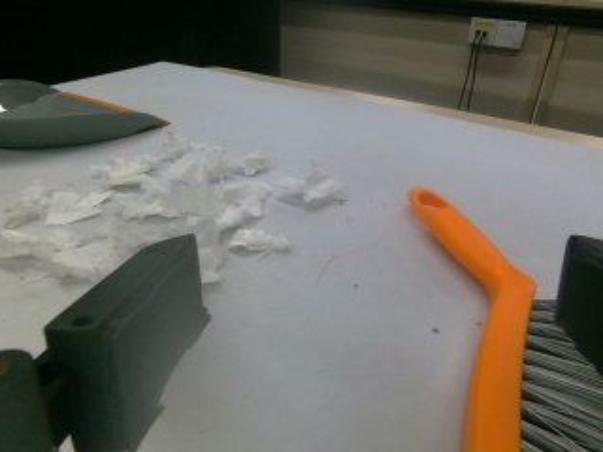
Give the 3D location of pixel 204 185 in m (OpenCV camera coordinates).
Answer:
(-0.068, -0.029, 0.301)

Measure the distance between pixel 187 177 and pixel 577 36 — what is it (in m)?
1.358

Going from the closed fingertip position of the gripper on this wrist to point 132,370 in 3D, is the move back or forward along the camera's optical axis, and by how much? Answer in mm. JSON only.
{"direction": "back", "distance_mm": 44}

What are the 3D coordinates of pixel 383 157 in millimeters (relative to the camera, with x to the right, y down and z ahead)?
(71, -59, 347)

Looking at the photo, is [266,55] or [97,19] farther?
[266,55]

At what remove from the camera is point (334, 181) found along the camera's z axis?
0.921ft

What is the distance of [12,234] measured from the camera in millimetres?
256

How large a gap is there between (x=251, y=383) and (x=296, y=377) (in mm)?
18

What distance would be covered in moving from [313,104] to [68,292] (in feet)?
1.121

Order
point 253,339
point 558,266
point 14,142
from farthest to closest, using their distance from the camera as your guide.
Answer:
point 14,142, point 558,266, point 253,339

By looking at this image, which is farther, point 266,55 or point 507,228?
point 266,55

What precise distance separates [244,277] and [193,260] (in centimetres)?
13.0

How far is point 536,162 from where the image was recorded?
13.08 inches

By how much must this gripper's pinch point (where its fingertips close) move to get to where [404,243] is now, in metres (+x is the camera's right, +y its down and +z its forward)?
(0.042, 0.004, 0.128)

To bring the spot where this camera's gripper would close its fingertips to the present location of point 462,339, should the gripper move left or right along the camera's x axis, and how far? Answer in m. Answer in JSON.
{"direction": "right", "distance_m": 0.052}

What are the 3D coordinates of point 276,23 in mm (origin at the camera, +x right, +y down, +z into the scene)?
(-80, -659, 1340)

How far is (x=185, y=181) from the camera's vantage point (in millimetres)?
309

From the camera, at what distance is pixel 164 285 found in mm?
78

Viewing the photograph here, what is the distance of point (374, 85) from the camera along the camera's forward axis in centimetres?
157.0

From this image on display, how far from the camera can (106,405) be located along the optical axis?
0.208 feet

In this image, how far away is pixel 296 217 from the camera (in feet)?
0.877

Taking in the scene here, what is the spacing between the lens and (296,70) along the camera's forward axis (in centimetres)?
173.0

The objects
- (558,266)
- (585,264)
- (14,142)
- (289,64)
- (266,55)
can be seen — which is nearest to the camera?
(585,264)

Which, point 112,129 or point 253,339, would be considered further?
point 112,129

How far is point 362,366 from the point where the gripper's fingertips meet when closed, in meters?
0.077

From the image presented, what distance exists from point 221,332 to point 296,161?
188 mm

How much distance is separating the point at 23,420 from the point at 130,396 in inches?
0.56
